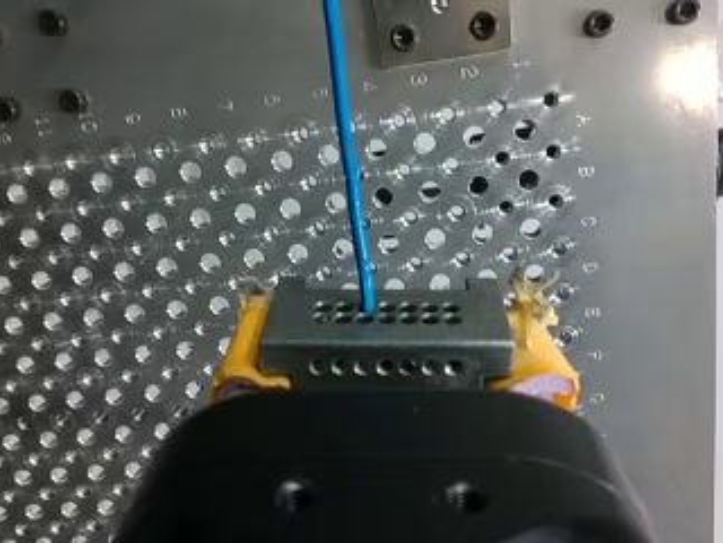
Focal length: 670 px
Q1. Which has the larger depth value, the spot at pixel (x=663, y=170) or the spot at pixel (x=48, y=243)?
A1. spot at pixel (x=48, y=243)

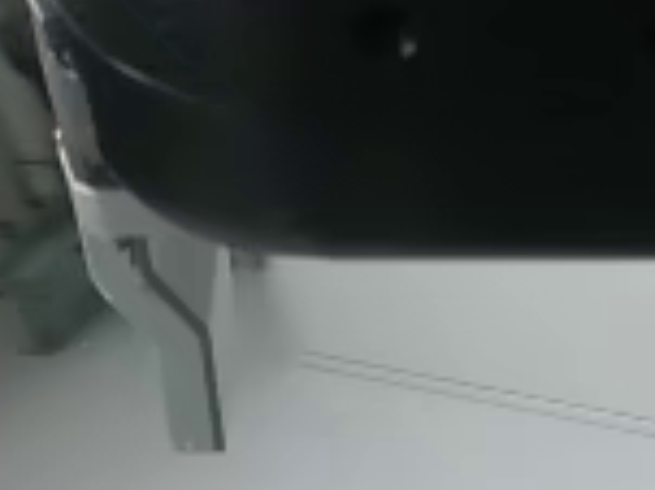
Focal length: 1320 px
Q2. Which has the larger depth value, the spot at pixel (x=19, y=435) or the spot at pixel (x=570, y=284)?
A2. spot at pixel (x=19, y=435)

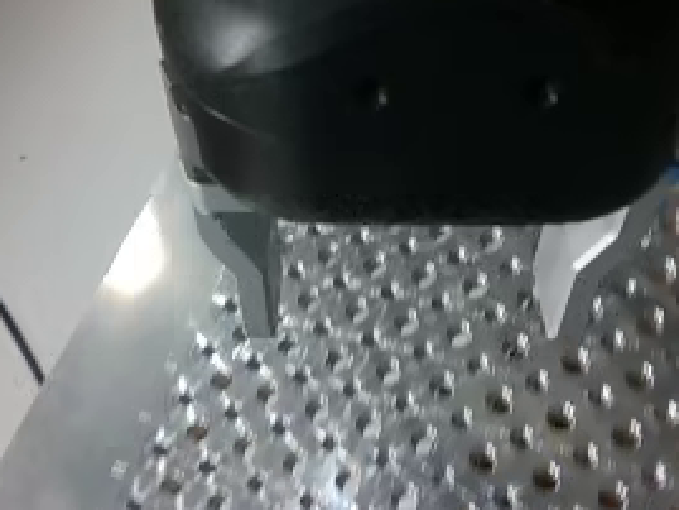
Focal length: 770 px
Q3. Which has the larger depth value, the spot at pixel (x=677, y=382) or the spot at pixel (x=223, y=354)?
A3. spot at pixel (x=223, y=354)

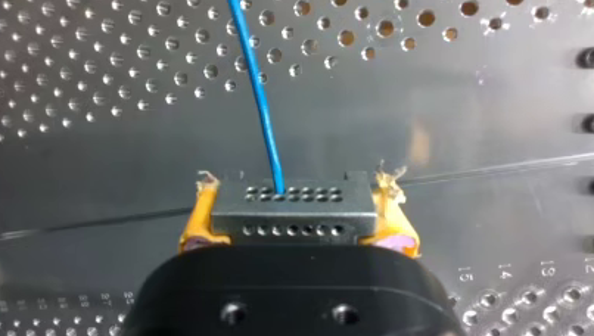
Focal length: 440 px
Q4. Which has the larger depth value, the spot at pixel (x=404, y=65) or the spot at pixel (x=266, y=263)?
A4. spot at pixel (x=404, y=65)

